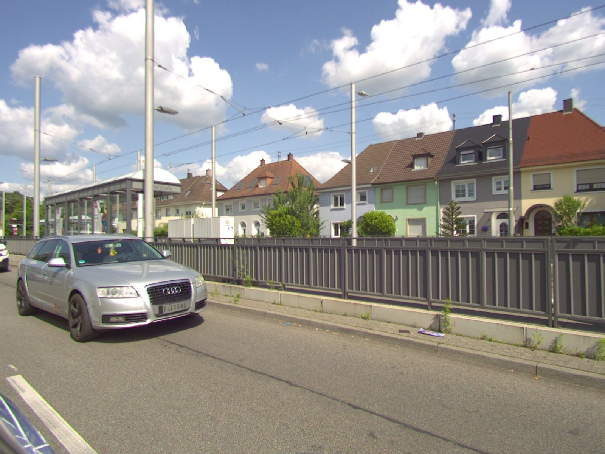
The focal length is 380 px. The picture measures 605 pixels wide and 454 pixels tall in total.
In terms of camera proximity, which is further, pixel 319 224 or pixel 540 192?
pixel 319 224

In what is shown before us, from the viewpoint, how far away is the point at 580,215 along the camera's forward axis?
856 inches

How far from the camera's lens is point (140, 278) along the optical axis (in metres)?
5.74

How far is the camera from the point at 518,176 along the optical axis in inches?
1095

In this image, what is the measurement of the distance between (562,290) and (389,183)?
30760mm

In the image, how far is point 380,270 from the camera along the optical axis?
552cm

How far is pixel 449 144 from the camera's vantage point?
113 feet

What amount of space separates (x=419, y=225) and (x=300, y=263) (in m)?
28.2

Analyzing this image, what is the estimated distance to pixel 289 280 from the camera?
6.81 meters

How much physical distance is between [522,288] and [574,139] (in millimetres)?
29466

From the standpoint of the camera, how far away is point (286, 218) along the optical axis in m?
36.5

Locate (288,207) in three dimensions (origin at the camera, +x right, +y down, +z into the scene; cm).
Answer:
(-137, -183, 3698)

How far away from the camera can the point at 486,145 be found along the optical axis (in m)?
30.2

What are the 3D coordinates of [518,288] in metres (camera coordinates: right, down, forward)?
(2.48, 0.68, 4.27)

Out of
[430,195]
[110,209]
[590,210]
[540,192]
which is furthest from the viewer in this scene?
[430,195]

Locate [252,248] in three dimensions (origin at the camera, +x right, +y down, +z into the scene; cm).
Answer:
(-99, 41, 750)

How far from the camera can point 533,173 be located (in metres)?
27.2

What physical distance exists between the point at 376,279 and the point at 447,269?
1090 millimetres

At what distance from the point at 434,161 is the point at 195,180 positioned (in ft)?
135

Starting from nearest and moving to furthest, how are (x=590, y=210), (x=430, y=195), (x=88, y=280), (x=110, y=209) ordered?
(x=88, y=280), (x=110, y=209), (x=590, y=210), (x=430, y=195)

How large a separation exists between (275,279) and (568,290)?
454 centimetres

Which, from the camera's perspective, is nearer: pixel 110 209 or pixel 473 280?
pixel 473 280

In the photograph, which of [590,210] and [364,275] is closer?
[364,275]
